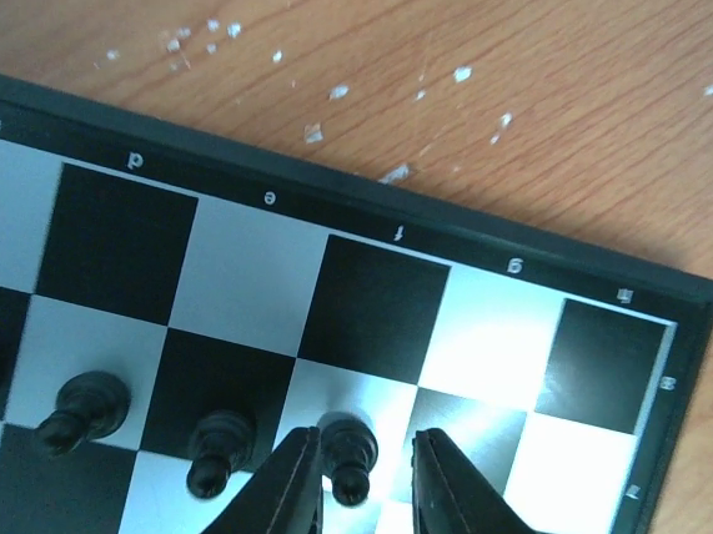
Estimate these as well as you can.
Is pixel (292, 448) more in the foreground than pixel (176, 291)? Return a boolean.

true

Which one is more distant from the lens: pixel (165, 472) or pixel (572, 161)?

pixel (572, 161)

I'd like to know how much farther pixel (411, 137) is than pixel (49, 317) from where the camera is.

2.2 centimeters

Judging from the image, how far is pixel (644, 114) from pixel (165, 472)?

16.4 centimeters

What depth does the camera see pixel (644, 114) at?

14.2 centimeters

